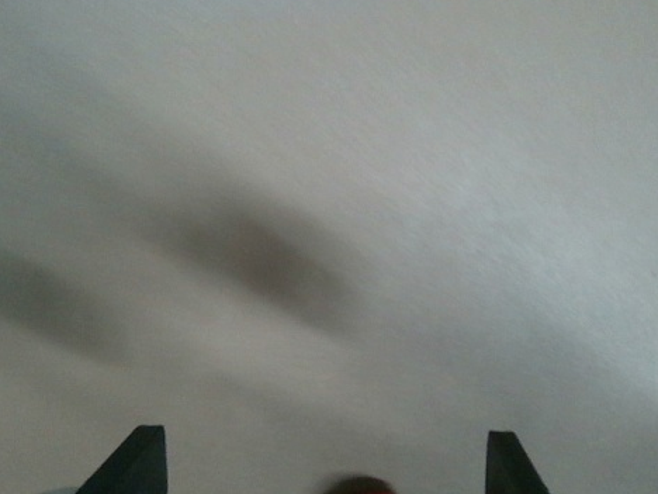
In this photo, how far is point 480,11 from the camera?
0.594 feet

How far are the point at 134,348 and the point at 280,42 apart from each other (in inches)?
4.63

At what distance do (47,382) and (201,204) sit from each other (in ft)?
0.281

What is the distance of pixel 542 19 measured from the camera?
7.25 inches

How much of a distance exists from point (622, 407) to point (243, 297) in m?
0.175

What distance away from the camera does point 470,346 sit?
21.6cm

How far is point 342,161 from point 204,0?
0.066 metres

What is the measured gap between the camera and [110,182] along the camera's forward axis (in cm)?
18.2

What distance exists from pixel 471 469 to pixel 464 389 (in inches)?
1.62

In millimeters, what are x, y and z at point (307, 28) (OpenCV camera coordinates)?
(-7, -70, 176)

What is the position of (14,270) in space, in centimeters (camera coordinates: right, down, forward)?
(-10.4, 0.8, 18.6)

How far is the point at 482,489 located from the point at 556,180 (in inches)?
5.48

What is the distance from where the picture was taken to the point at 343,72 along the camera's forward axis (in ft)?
0.595

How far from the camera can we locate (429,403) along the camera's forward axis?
0.221m

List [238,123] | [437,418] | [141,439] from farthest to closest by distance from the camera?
1. [437,418]
2. [238,123]
3. [141,439]

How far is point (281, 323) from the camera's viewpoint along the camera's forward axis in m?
0.203

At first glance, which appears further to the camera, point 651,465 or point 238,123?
point 651,465

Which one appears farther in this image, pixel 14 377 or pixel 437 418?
pixel 437 418

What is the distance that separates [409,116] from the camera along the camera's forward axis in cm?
18.8

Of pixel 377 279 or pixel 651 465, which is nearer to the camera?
pixel 377 279

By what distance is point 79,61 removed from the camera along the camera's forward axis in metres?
0.172

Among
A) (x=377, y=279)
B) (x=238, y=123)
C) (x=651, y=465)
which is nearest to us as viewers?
(x=238, y=123)

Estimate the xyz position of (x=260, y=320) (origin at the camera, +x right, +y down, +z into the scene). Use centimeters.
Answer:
(-2.5, 2.7, 20.2)
